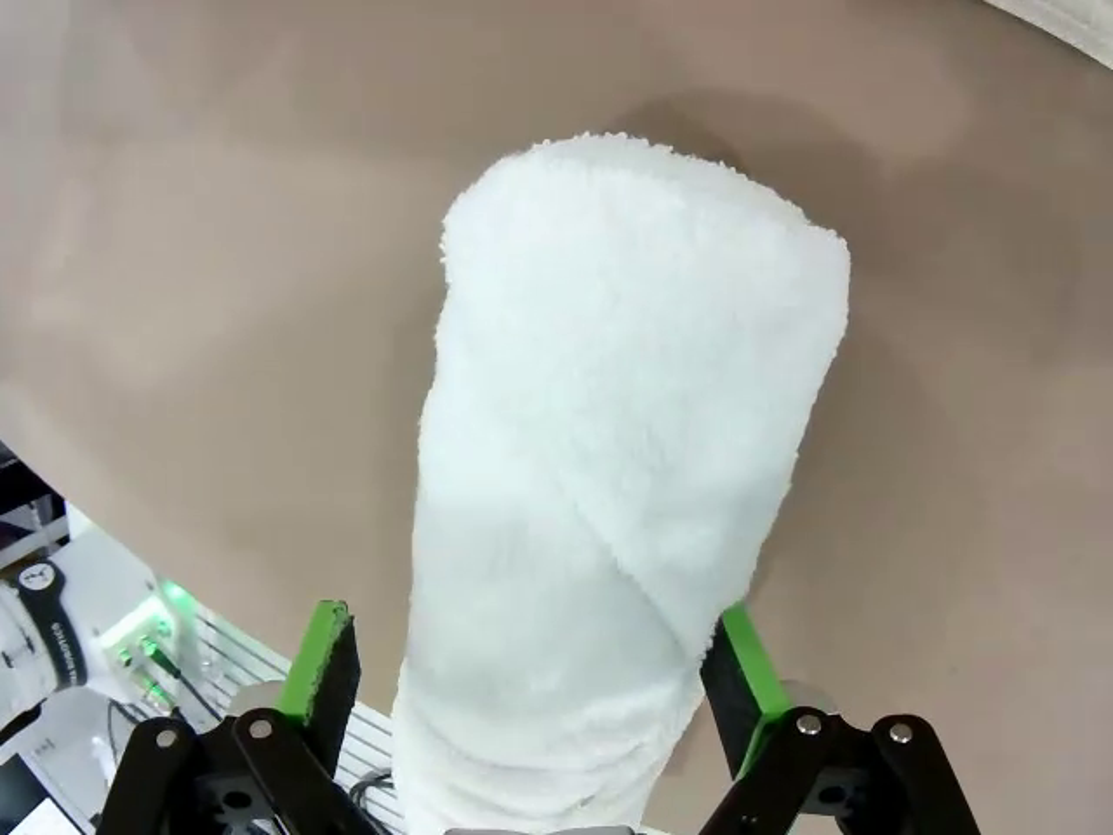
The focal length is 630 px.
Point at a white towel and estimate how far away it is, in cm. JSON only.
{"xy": [639, 331], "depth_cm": 9.9}
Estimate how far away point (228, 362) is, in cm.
23.7
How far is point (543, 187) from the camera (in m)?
0.096
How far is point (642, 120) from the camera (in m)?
0.153
